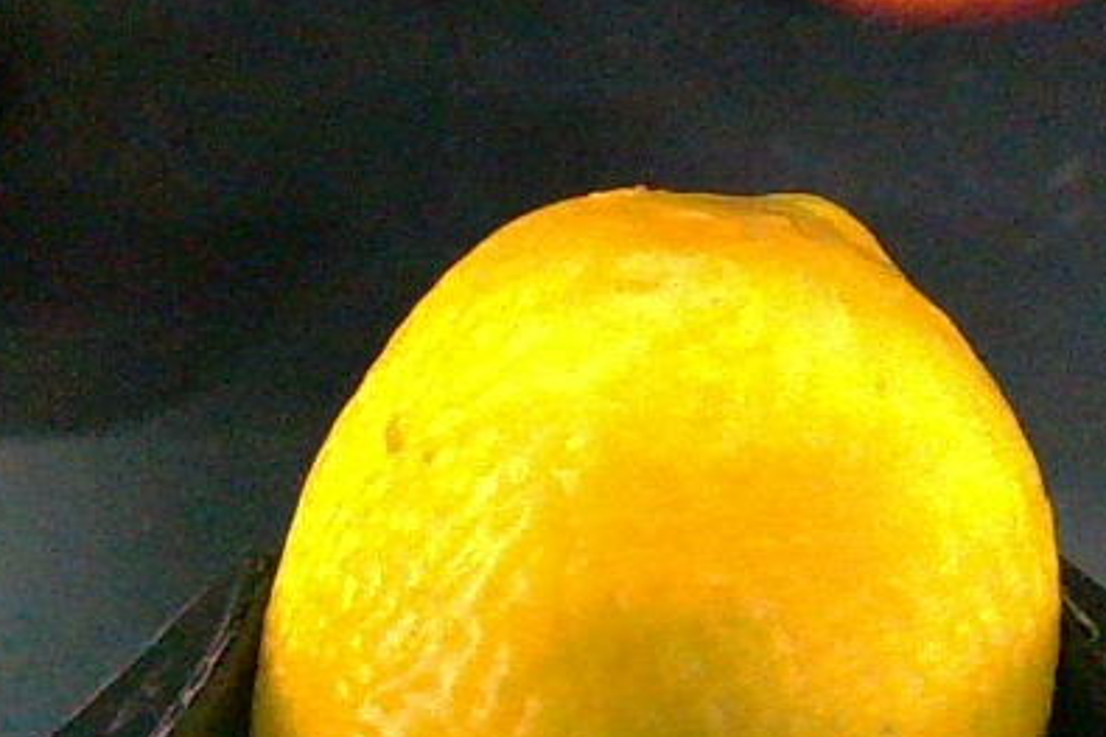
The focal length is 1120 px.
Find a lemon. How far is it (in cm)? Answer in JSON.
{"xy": [659, 606], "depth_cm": 7.0}
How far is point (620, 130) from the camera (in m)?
0.19
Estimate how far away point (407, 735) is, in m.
0.07
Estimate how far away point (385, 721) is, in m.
0.07
